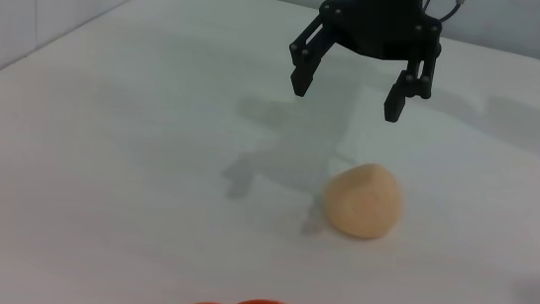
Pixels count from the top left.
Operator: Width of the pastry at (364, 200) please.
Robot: I'd estimate 0.062 metres.
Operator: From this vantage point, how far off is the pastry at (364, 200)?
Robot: It's roughly 0.444 metres from the lens.
